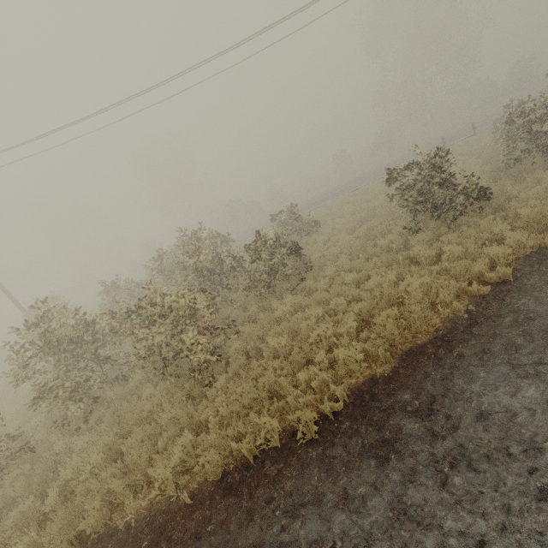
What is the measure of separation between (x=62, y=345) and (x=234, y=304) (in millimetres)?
6146

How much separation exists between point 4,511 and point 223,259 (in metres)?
8.80

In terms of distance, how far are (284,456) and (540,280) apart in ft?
21.4

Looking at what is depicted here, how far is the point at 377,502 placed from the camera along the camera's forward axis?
378cm

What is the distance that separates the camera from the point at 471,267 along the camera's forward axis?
21.4 ft

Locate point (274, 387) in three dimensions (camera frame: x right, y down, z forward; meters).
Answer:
(0.01, 2.49, 6.00)

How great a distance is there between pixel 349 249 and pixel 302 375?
6.77 meters

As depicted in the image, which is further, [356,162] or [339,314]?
[356,162]

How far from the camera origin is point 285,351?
23.9ft

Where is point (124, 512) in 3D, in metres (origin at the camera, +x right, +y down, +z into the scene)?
(-2.89, 4.61, 5.30)

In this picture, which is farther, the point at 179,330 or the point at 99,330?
the point at 99,330

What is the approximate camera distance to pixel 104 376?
10.5 metres

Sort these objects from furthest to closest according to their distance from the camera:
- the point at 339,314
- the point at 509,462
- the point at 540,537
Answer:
1. the point at 339,314
2. the point at 509,462
3. the point at 540,537

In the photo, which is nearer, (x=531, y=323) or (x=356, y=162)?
(x=531, y=323)

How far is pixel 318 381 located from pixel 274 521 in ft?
7.96

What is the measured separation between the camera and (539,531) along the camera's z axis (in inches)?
117

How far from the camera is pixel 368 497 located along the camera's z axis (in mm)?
3865

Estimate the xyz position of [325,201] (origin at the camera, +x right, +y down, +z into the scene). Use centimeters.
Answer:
(451, -630, 2386)

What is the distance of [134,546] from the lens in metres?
4.64

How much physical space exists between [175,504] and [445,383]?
5341 millimetres

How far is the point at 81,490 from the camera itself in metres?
5.92

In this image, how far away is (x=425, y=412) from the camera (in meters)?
4.55

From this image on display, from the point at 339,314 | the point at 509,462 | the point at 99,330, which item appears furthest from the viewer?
the point at 99,330
